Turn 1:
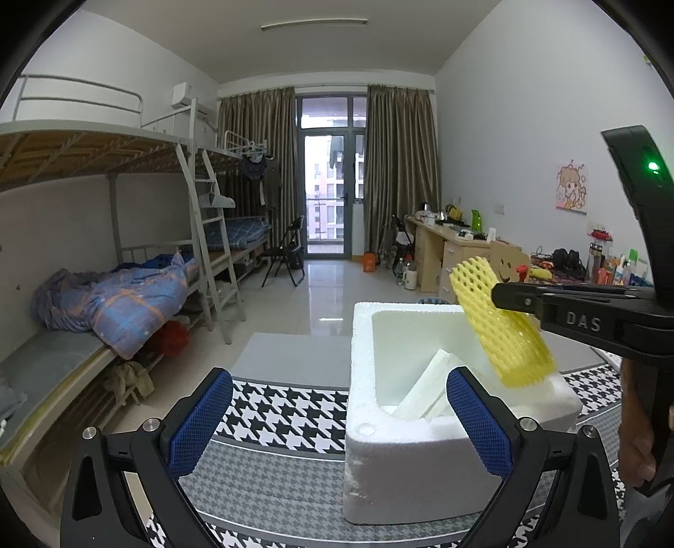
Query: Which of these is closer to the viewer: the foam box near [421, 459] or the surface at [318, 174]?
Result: The foam box near [421, 459]
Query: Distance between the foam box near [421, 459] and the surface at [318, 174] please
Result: About 12.9 feet
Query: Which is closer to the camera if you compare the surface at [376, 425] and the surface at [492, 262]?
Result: The surface at [376, 425]
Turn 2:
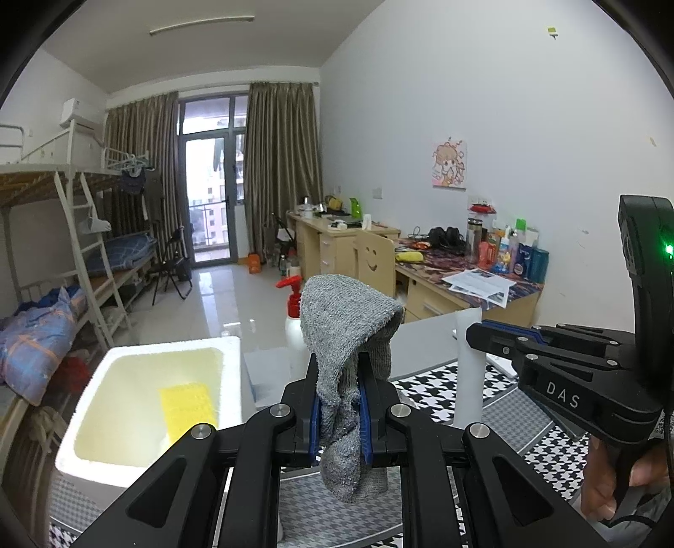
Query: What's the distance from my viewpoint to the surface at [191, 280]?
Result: About 9.7 feet
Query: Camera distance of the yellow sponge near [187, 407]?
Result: About 0.6 feet
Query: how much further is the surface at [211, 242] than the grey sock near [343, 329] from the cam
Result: About 11.1 feet
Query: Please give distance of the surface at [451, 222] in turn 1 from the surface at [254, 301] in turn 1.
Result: About 7.5 feet
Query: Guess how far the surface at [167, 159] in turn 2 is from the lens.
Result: About 8.5 feet
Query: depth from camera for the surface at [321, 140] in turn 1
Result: About 11.1 feet
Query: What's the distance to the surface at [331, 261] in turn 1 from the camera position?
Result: About 12.8 feet
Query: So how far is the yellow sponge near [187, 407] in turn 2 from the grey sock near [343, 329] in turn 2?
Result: About 0.6 feet
